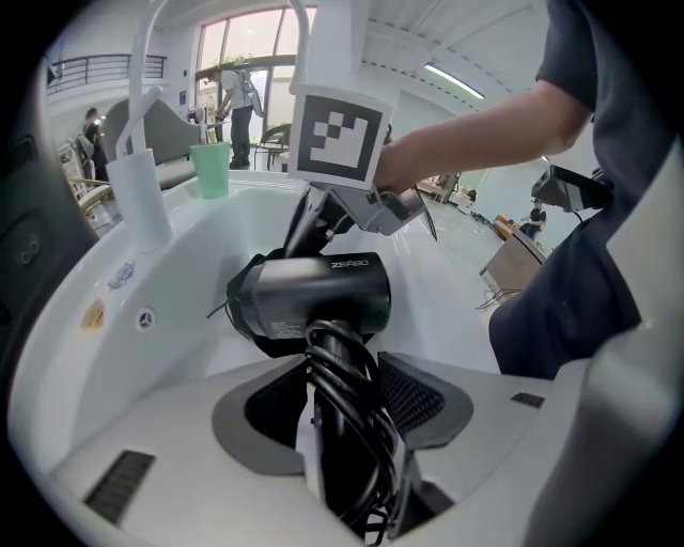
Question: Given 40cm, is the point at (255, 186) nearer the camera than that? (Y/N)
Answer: Y

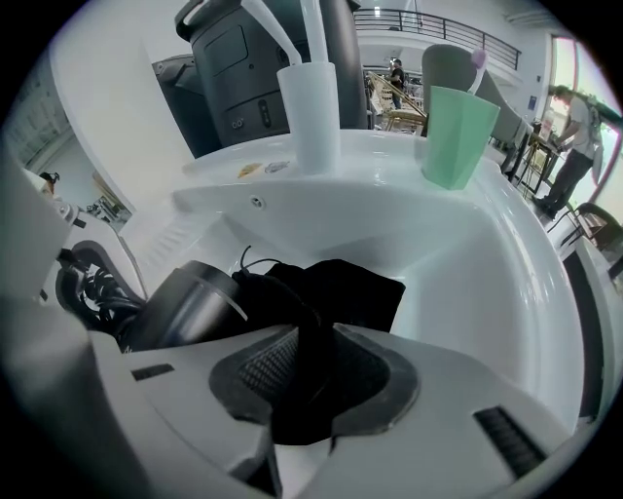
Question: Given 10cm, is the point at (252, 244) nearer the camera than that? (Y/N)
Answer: N

